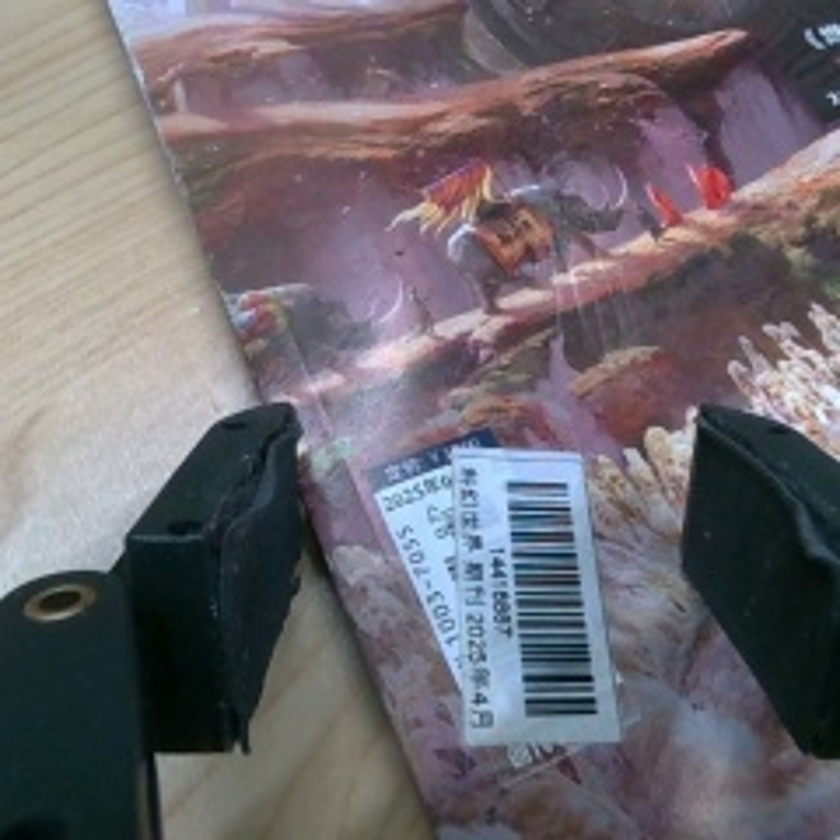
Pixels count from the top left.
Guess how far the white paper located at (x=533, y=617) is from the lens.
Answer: 0.107 metres
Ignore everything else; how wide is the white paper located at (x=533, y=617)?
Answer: 0.019 metres
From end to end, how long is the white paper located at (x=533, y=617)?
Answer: 0.041 metres
